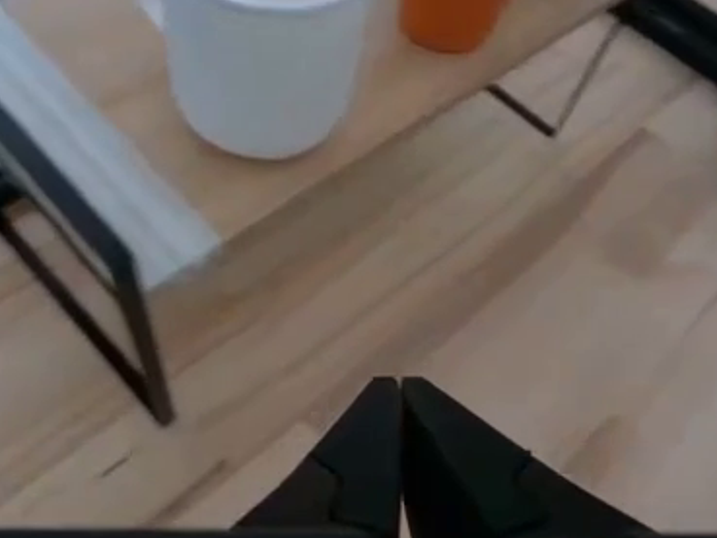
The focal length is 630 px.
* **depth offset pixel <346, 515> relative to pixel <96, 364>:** -31.8 cm
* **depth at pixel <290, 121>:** 26.9 cm
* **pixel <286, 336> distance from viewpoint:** 40.8 cm
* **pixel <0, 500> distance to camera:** 33.0 cm
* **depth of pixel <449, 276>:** 45.5 cm
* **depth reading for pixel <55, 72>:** 29.5 cm
